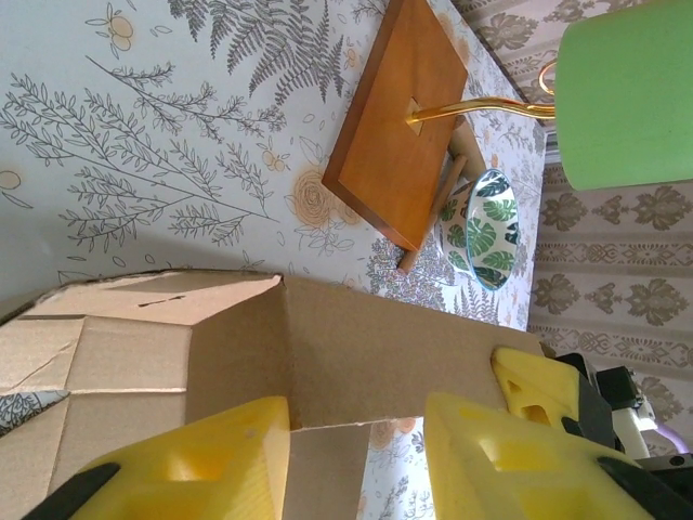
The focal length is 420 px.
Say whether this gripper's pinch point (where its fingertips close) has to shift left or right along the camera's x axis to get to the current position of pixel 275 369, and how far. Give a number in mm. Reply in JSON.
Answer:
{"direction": "left", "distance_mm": 20}

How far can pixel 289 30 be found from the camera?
29.1 centimetres

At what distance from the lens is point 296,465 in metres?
0.29

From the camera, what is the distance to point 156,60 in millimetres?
225

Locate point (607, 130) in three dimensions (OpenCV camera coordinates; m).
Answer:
(0.109, -0.055, 0.177)

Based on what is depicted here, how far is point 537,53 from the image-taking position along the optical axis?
537 mm

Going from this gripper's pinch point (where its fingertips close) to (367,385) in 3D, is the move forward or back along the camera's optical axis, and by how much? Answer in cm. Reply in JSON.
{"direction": "forward", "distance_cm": 2.3}

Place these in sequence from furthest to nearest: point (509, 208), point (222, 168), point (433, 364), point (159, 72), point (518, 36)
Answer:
point (518, 36), point (509, 208), point (222, 168), point (159, 72), point (433, 364)

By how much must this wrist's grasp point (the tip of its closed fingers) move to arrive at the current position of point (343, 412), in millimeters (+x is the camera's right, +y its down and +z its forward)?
(-3, 3, 11)

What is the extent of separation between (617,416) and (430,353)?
0.516ft

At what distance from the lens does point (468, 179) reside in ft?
1.51

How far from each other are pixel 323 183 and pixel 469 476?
27.6 centimetres

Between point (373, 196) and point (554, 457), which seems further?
point (373, 196)

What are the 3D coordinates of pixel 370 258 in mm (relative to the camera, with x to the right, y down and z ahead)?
(18, -2, 366)

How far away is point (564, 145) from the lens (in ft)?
0.62

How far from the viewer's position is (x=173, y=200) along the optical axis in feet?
0.77

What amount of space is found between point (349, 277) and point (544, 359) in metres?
0.18

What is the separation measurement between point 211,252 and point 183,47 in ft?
0.39

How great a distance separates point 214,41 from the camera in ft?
0.82

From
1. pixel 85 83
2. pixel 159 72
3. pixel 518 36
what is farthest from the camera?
pixel 518 36

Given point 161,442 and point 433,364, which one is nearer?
point 161,442

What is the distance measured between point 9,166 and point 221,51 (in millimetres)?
132

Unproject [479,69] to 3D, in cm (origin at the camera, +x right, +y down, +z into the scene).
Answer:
(15.6, -23.0, 50.6)

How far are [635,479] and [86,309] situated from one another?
8.20 inches

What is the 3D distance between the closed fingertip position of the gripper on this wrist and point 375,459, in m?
0.32

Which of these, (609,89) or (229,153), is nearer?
(609,89)

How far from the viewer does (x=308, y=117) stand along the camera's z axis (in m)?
0.31
